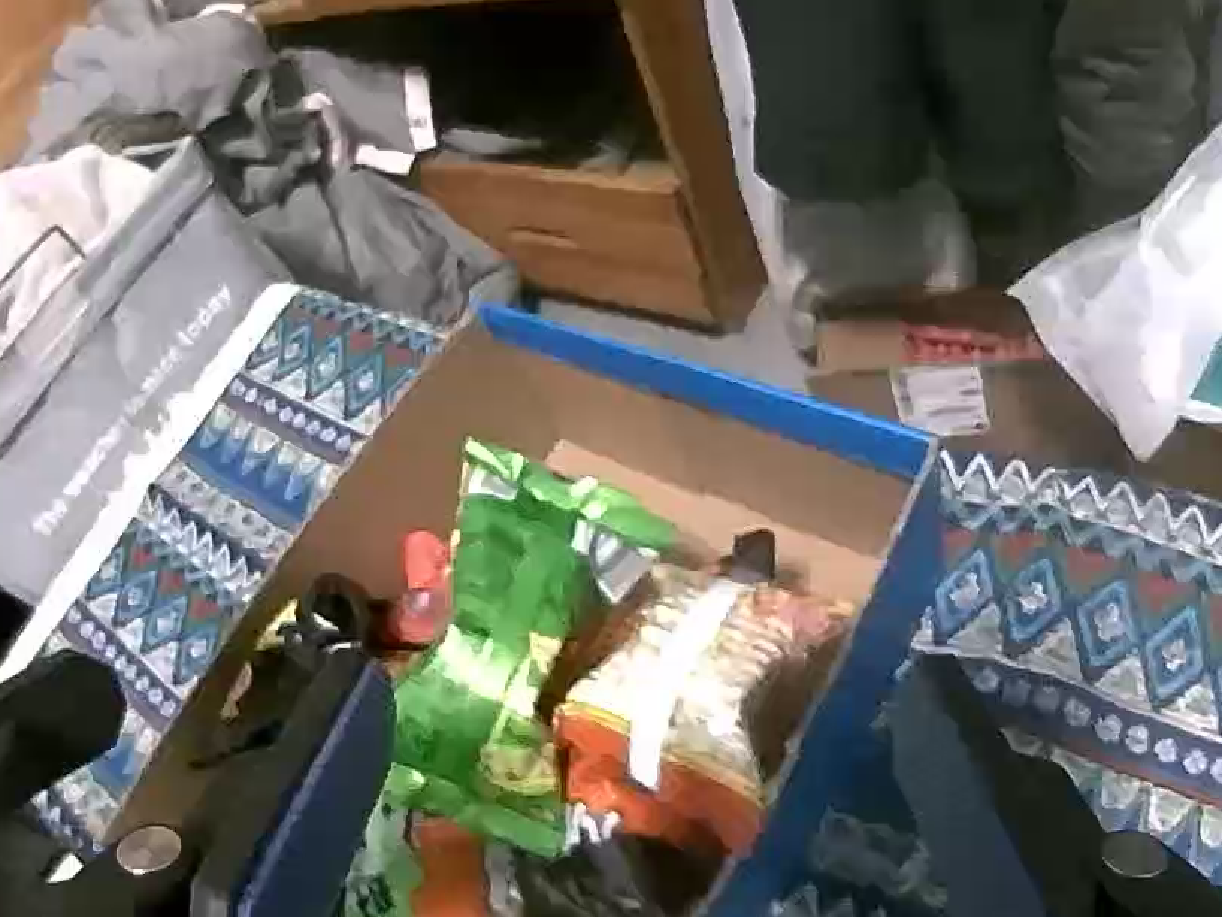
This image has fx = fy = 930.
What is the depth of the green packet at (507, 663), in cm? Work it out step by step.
True size ≈ 12.6 cm
Endpoints: (453, 817), (574, 478)
Apparent size = √((574 - 453)² + (817 - 478)²) = 360 px
Distance = focal length × true size / apparent size = 930 × 12.6 / 360 = 32.5 cm
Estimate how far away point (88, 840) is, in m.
0.428
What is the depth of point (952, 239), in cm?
82.1
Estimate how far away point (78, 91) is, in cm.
75.1
